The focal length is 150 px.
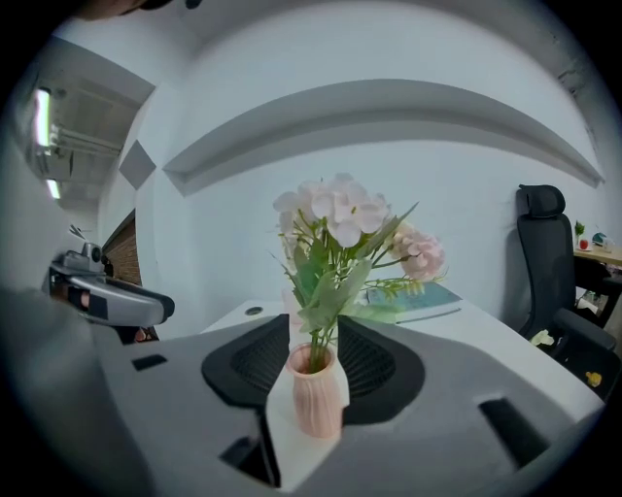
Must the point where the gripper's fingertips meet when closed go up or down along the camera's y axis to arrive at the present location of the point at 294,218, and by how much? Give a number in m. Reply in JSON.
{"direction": "up", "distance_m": 0.073}

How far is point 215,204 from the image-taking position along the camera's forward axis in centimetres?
64.5

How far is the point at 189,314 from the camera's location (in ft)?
2.15

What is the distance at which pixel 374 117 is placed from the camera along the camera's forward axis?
0.45 m

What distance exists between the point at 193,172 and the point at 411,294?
1197 mm

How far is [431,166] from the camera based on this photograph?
1.375ft

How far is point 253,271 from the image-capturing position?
60.8 centimetres

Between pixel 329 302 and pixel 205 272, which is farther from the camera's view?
pixel 205 272

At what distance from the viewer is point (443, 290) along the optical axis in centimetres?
34.8

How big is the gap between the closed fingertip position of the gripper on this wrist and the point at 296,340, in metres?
0.28

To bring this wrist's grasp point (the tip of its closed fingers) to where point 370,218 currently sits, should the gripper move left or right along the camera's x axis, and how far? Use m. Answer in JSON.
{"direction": "right", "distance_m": 0.052}

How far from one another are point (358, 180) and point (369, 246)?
0.46m

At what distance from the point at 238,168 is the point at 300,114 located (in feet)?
1.20

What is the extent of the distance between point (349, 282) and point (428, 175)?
588 millimetres

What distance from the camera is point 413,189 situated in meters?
0.44

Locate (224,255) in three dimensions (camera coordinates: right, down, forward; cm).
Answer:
(-41.7, 5.6, 64.4)

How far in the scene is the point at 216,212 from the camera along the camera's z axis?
0.65 metres

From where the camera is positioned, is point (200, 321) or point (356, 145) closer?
point (356, 145)

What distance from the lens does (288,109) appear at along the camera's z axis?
429 millimetres

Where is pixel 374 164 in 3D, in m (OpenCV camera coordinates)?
(0.231, -0.292, 0.472)

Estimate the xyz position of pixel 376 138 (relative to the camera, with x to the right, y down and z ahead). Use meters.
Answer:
(0.249, -0.407, 0.461)

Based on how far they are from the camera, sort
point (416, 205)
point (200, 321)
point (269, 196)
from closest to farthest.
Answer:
point (416, 205) < point (269, 196) < point (200, 321)

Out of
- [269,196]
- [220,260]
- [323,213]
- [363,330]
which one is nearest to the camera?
[363,330]

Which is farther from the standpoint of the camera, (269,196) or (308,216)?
(269,196)

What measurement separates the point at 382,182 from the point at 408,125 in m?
0.30

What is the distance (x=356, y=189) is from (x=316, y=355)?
15.3 cm

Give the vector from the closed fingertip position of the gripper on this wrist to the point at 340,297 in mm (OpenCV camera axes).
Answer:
(29, -12, 0)
